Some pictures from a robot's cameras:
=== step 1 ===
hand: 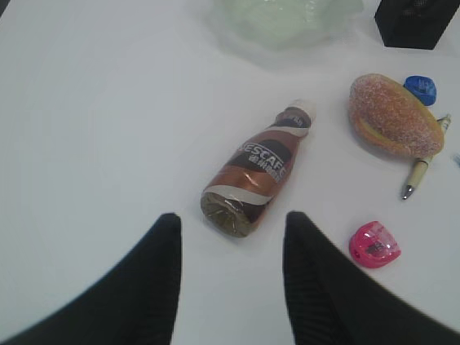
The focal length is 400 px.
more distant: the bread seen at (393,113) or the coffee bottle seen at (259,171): the bread
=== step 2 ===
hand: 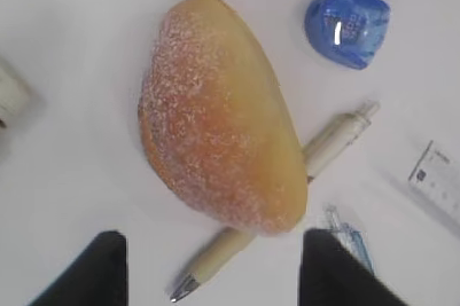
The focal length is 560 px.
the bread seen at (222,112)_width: 2.7 inches
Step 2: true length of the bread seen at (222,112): 3.9 inches
